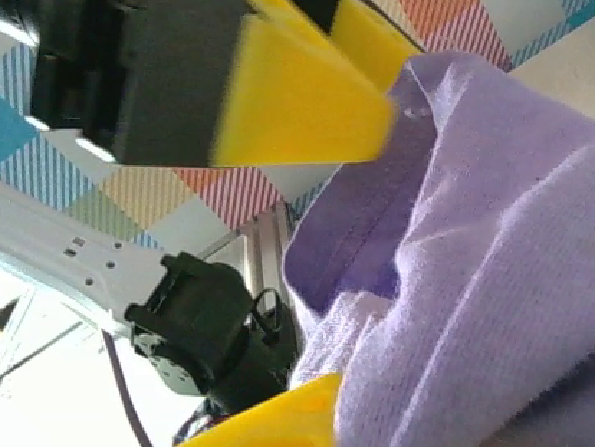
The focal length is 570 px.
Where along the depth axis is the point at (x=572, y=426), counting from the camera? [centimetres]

Maybe 6.3 centimetres.

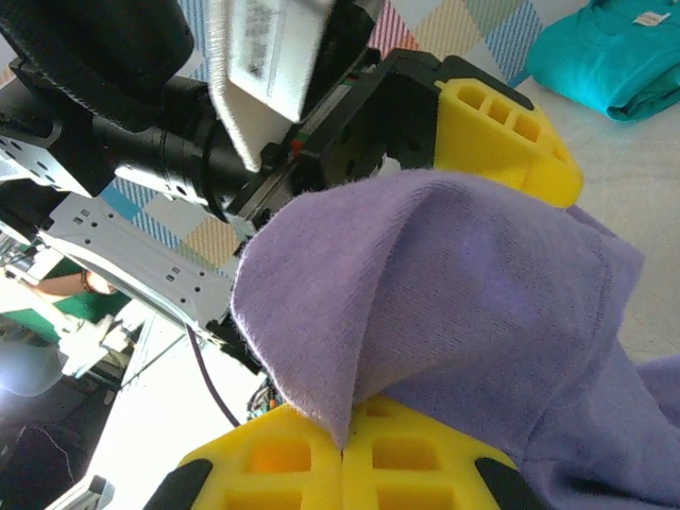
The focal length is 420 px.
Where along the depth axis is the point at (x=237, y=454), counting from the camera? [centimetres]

Maybe 6.5 centimetres.

